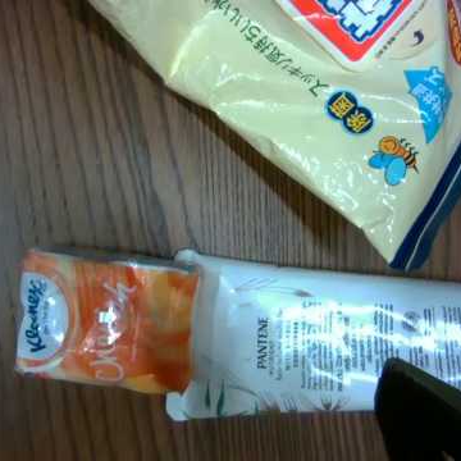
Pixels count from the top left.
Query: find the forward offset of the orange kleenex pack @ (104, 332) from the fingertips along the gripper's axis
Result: About 5.9 cm.
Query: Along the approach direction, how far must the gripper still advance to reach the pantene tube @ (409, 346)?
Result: About 6.2 cm.
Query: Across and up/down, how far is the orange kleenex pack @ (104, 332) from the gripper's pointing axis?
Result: Left by 2.8 cm, down by 3.3 cm.
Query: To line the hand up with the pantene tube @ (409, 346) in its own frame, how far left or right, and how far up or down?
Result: Right by 9.6 cm, down by 4.2 cm.
